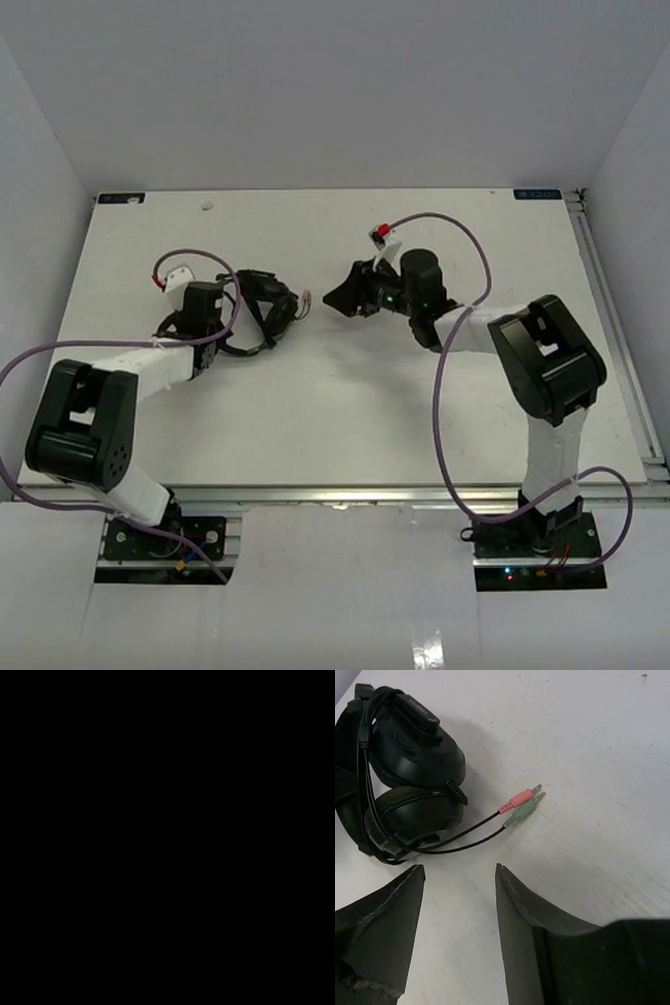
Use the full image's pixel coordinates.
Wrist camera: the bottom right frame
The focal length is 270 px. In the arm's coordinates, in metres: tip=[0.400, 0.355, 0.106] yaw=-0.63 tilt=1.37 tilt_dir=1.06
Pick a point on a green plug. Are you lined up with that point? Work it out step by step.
Green plug: at (520, 812)
Spot straight below the gripper: (515, 904)
Offset right in the image ≈ 0.014 m
Offset up in the image ≈ 0.074 m
Image right, in the arm's axes = (cos(yaw), sin(yaw)) = (cos(-0.63), sin(-0.63)) = (0.808, -0.589)
Image up, in the arm's axes = (-sin(yaw), cos(yaw)) = (0.589, 0.808)
Move = offset right × image right + offset up × image up = 0.014 × (0.808, -0.589) + 0.074 × (0.589, 0.808) = (0.055, 0.052) m
Target = tip + move = (0.400, 0.355) + (0.055, 0.052) = (0.455, 0.407) m
Distance to move = √(0.055² + 0.052²) = 0.076 m
Lined up (within 0.02 m)? 0.076 ≥ 0.02, so no
